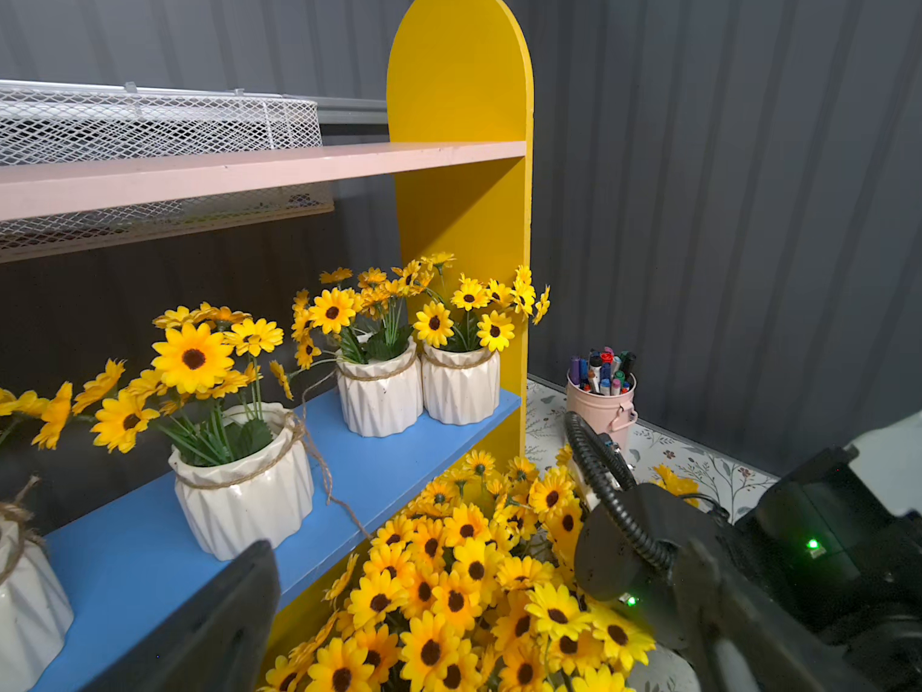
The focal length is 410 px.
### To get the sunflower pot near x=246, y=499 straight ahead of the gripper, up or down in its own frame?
down

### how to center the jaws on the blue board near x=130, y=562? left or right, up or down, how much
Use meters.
left by 0.264 m, then down by 0.202 m

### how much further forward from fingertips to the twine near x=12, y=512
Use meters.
0.108 m

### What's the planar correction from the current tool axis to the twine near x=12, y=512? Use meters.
left by 0.276 m, then down by 0.113 m

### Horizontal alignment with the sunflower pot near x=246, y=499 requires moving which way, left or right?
left

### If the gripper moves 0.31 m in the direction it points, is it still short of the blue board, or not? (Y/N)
N

